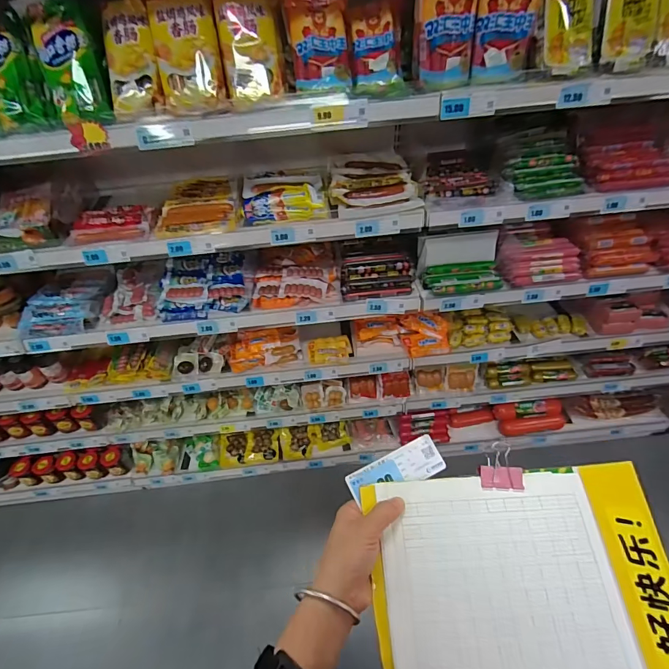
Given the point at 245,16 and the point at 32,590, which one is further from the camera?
the point at 32,590

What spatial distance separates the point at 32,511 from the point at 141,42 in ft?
4.864

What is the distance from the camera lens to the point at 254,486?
1.384 m

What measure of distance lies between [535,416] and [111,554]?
161.1cm

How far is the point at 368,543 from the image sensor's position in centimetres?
34.4

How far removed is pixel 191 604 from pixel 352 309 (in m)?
1.086

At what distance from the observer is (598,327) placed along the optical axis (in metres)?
1.190

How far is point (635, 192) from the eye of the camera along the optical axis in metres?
0.888

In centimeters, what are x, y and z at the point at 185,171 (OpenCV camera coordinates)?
(-41.2, -44.9, 103.8)

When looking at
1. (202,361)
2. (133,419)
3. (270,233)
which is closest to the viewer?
(270,233)

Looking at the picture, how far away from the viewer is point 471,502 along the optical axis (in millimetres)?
373

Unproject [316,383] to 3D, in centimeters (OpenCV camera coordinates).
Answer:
(-6.4, 17.1, 131.6)

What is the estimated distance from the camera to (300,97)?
0.685 meters

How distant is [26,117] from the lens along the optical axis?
659 mm

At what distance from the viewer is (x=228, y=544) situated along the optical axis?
129.2 cm

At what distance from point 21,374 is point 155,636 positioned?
0.902 meters

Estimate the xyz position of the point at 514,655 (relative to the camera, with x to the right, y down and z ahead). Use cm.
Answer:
(14.9, 26.6, 31.5)

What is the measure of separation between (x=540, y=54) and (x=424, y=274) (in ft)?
1.577

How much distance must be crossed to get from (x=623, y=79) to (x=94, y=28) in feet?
3.128

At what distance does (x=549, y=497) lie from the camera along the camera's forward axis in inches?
14.68

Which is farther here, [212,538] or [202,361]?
[212,538]

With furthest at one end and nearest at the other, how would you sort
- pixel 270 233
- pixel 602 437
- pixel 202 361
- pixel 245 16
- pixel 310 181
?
pixel 602 437
pixel 202 361
pixel 310 181
pixel 270 233
pixel 245 16
